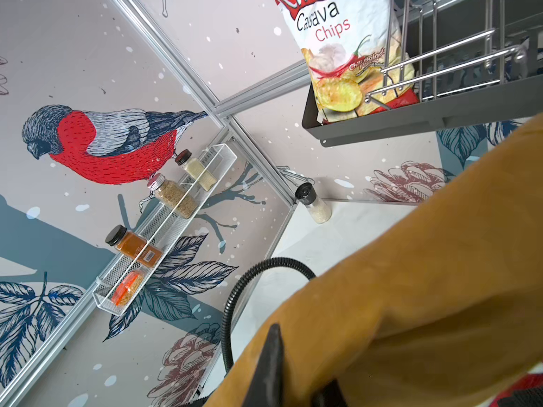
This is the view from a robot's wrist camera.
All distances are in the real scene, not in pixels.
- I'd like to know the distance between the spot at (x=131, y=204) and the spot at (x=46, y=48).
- about 34.2 cm
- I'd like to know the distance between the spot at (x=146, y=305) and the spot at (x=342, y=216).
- about 60.7 cm
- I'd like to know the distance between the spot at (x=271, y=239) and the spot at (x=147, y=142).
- about 52.5 cm
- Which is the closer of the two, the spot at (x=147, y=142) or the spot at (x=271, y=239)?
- the spot at (x=147, y=142)
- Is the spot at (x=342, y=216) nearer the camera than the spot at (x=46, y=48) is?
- no
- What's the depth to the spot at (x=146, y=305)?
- about 67.2 cm
